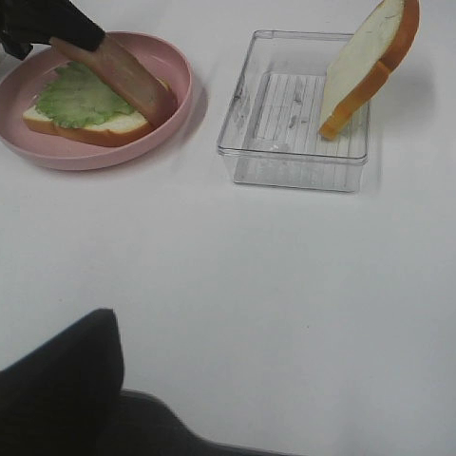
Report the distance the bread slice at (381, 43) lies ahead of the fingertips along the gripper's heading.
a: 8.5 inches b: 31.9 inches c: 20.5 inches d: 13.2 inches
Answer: d
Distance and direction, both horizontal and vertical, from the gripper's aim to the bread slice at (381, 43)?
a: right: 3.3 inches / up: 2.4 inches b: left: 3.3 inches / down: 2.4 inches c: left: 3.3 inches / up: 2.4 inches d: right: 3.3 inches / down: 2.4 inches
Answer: a
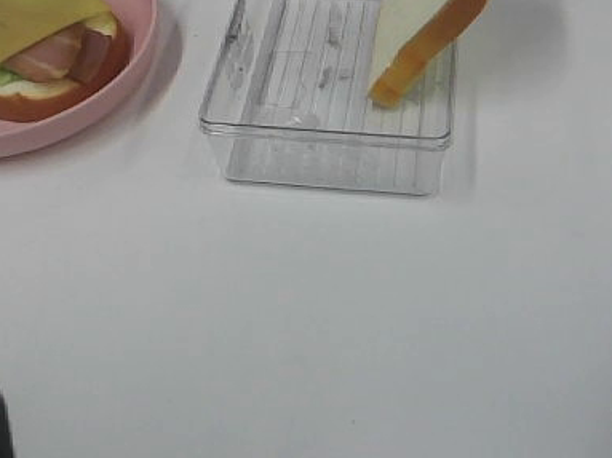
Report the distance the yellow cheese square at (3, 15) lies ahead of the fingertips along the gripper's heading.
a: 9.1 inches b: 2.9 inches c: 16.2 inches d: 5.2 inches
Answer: c
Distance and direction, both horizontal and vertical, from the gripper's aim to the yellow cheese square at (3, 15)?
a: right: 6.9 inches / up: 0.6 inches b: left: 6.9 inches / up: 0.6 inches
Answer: b
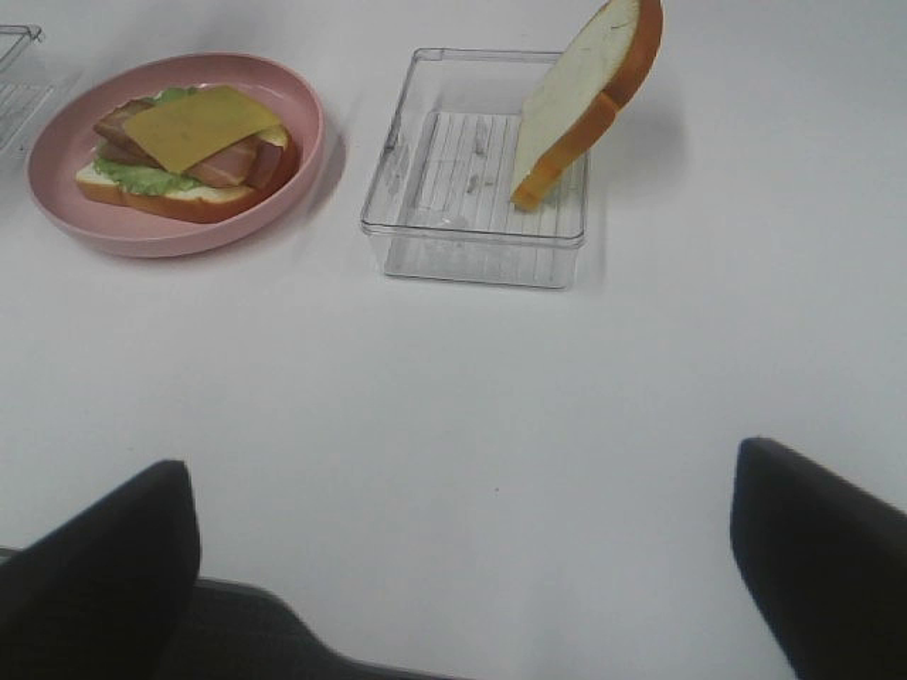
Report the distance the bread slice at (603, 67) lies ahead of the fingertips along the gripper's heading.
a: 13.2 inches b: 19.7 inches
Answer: a
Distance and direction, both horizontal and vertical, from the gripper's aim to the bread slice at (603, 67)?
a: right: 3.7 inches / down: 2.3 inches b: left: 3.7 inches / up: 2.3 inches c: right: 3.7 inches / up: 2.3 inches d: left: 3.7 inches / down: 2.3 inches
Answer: c
